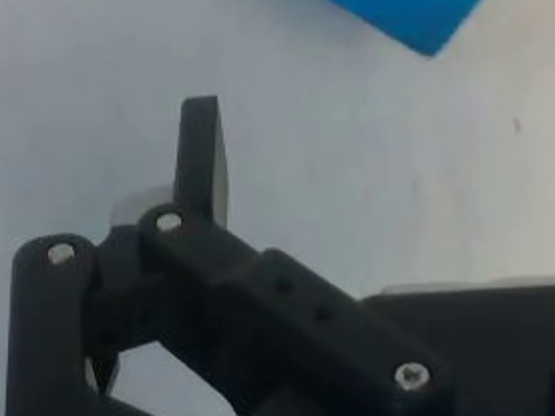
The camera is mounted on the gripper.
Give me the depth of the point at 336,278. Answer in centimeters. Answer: About 40.3 cm
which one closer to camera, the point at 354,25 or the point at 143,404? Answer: The point at 354,25
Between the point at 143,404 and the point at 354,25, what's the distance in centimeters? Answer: About 16.6 cm
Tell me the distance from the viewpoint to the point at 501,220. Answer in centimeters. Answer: About 38.8 cm
